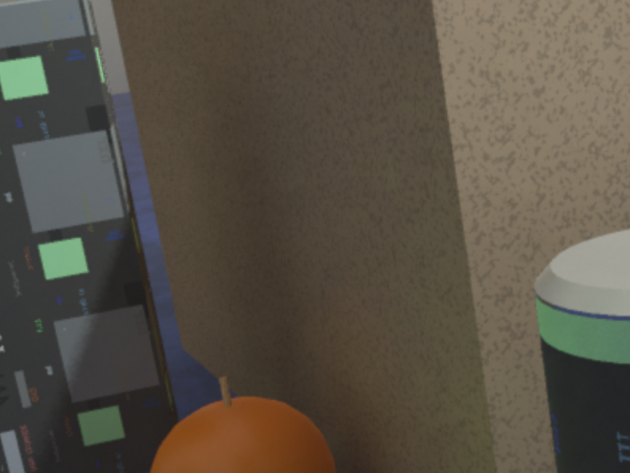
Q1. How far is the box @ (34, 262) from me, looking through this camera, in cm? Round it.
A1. 41 cm.

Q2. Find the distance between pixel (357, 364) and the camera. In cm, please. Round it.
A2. 39 cm.

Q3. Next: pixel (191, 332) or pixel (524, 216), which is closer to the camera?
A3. Pixel (524, 216).

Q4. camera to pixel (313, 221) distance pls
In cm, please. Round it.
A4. 40 cm.

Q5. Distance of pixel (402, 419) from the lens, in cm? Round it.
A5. 36 cm.

